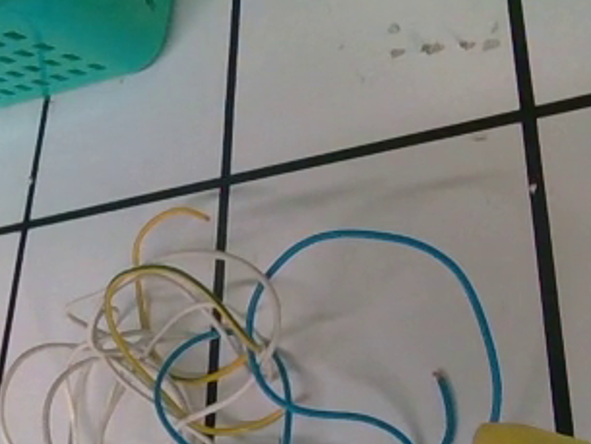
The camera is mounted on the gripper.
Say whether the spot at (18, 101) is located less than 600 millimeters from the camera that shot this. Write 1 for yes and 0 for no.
1

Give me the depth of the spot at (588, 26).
Maybe 21.7 centimeters.

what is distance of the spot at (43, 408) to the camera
It's 26.2 centimeters away.

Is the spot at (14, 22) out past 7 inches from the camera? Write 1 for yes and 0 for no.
1

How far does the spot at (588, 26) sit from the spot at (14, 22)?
Roughly 17.3 centimeters.

